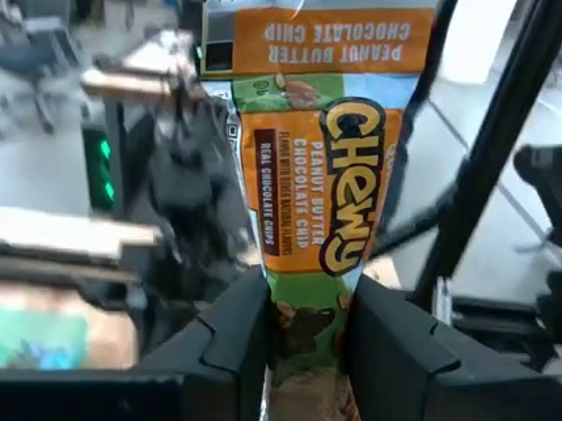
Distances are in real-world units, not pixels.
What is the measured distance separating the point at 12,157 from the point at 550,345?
2940 millimetres

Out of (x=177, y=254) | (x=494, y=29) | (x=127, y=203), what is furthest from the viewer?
(x=494, y=29)

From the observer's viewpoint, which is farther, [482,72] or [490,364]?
[482,72]

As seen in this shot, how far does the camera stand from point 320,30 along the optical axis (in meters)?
0.07

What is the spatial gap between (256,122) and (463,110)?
4907mm

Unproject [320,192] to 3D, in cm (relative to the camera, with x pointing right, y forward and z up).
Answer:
(0.7, 8.2, 0.3)

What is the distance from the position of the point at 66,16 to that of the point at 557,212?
3.23m

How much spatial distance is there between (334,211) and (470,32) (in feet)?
17.56

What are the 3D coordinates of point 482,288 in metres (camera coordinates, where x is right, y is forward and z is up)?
(1.052, 2.224, -0.407)

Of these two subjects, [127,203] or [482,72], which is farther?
[482,72]

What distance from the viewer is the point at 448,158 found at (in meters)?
3.53

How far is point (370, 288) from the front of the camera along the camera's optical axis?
0.297ft

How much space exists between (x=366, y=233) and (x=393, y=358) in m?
0.02

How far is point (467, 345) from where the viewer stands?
0.07 metres

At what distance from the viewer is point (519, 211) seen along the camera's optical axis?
3.00 meters

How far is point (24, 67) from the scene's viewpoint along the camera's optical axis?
9.344 feet

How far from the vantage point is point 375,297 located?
0.282ft

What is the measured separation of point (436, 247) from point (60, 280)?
1.857ft

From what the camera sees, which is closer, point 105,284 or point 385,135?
point 385,135

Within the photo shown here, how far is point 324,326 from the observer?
0.300 ft

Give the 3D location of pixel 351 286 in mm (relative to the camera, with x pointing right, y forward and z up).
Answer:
(15, 89, -16)

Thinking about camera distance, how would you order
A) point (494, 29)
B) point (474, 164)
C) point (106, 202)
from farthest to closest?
1. point (494, 29)
2. point (106, 202)
3. point (474, 164)

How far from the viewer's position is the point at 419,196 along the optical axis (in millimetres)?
2918
